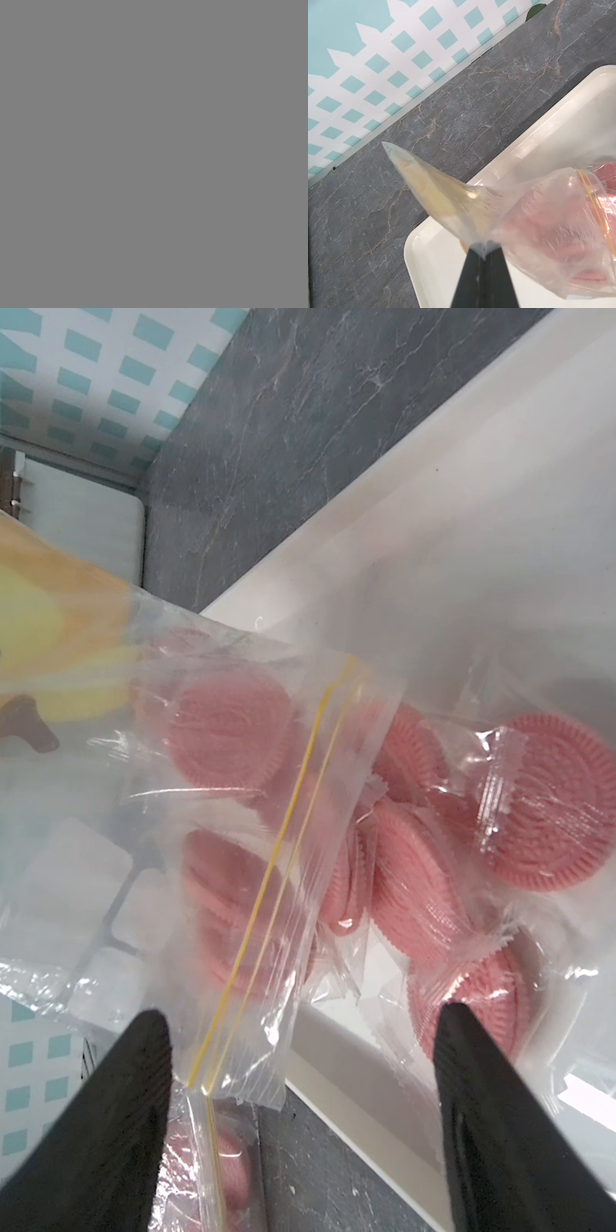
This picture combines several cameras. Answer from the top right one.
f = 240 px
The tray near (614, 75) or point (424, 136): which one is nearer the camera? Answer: tray near (614, 75)
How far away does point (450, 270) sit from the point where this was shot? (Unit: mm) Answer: 352
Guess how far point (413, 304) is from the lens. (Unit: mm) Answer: 373
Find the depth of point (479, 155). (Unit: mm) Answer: 374
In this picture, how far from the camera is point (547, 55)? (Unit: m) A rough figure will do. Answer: 0.35
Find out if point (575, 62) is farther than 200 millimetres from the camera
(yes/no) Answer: Yes.
